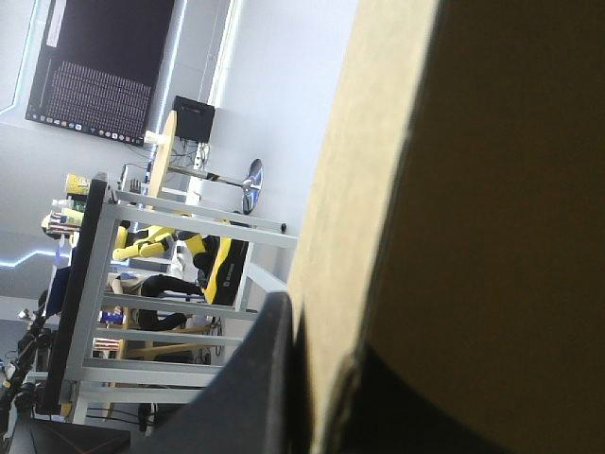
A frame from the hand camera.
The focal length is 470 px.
Determine the distance from the surface at 15,252 to the surface at 26,148. Give it in feet. -> Roughly 3.3 feet
Which lies at a shorter distance from the camera: the surface at 283,305 or the surface at 77,138? -> The surface at 283,305
Can you tell how far the surface at 15,252 is from the camera in feet? -> Roughly 14.9 feet
